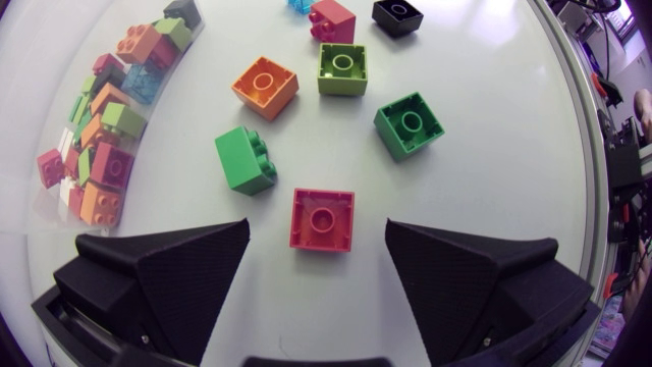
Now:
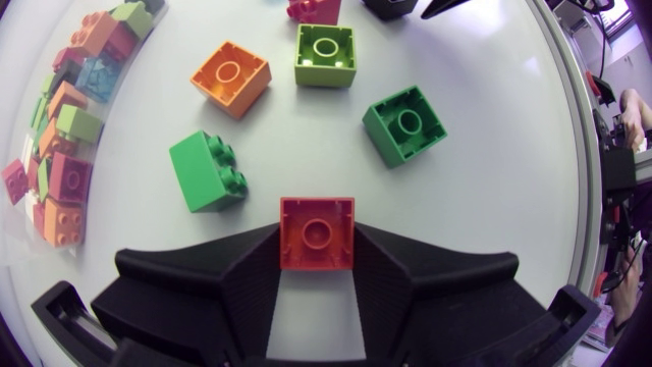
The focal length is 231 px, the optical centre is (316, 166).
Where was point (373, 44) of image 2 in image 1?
[383, 58]
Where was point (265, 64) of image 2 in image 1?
[293, 76]
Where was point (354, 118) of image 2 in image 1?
[366, 121]
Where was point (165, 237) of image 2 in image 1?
[201, 217]
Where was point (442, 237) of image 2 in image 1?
[445, 224]
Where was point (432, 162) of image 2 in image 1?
[434, 157]
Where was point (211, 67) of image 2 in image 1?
[249, 77]
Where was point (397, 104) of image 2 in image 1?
[403, 108]
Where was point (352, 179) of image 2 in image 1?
[365, 171]
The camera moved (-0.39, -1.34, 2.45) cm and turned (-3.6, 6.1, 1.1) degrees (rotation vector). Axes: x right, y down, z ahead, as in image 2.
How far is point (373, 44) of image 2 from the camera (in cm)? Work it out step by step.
Match in image 1: (383, 58)
Lens distortion: too large to triangulate
Estimated depth ≈ 13.9 cm
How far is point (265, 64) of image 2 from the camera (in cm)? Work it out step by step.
Match in image 1: (293, 76)
Lens distortion: too large to triangulate
Estimated depth ≈ 10.8 cm
